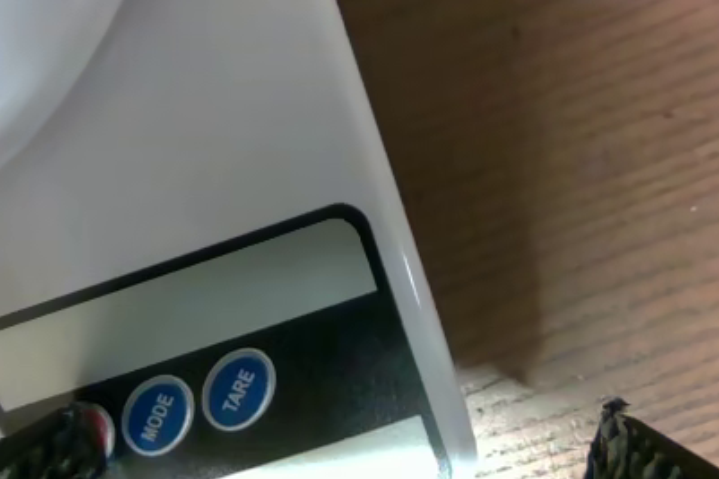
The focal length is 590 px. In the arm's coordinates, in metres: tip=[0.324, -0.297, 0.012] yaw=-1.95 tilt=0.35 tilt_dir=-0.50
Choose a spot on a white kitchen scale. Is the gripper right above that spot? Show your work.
White kitchen scale: at (167, 277)
Going straight down, the gripper lands at: (342, 442)
Offset right in the picture ≈ -0.028 m
Offset up in the picture ≈ 0.029 m
Picture right, in the arm's axes = (cos(yaw), sin(yaw)) = (cos(-1.95), sin(-1.95)) = (-0.370, -0.929)
Picture up, in the arm's axes = (-sin(yaw), cos(yaw)) = (0.929, -0.370)
Move = offset right × picture right + offset up × picture up = -0.028 × (-0.370, -0.929) + 0.029 × (0.929, -0.370) = (0.037, 0.015) m
Goal = tip + move = (0.324, -0.297) + (0.037, 0.015) = (0.361, -0.282) m
Length of the move = √(0.037² + 0.015²) = 0.040 m
Lined up (within 0.02 m)? 0.040 ≥ 0.02, so no
